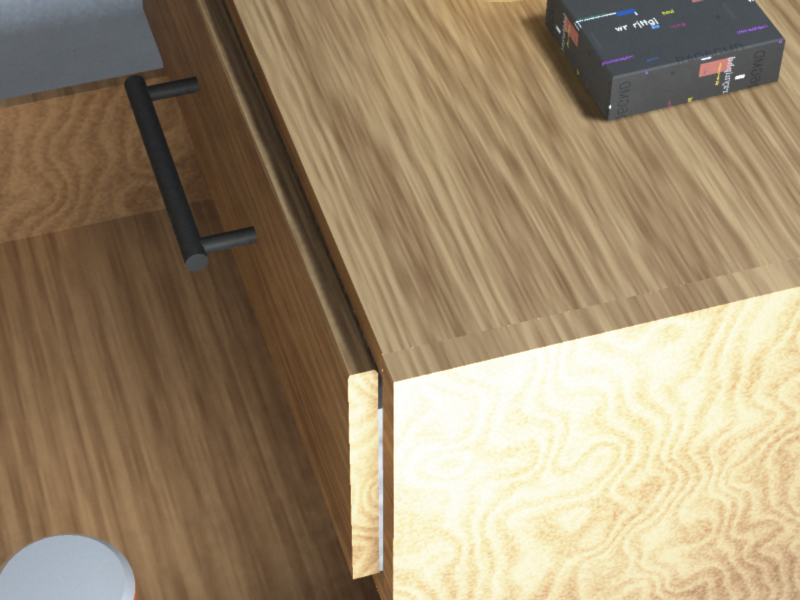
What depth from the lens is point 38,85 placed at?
1327 millimetres

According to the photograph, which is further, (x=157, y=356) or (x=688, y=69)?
(x=157, y=356)

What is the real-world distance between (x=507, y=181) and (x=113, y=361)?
40.2cm

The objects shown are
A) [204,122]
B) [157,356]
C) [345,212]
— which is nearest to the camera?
[345,212]

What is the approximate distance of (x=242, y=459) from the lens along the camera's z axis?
107.2 cm

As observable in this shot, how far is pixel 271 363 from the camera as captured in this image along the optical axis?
112.3cm

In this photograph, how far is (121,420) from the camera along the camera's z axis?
3.583 ft

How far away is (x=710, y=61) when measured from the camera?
814 mm

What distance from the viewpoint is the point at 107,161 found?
3.847ft

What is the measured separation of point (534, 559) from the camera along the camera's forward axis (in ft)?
2.711

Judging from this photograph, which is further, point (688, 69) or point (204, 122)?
point (204, 122)

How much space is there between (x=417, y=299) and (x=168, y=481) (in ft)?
1.175

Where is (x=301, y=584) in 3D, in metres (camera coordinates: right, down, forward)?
(-0.052, 0.150, 1.013)

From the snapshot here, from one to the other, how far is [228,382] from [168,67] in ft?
0.611

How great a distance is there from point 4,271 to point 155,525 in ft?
0.732

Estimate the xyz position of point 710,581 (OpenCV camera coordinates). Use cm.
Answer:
(14.3, 13.0, 88.4)

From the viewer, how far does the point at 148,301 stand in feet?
3.798

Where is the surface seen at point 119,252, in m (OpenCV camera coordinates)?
(-0.174, -0.029, 1.187)

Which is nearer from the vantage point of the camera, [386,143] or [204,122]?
[386,143]

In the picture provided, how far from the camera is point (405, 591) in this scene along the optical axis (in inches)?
32.00

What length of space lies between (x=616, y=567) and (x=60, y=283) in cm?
45.7

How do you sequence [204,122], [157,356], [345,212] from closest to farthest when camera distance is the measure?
[345,212] < [204,122] < [157,356]

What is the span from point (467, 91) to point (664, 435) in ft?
0.564
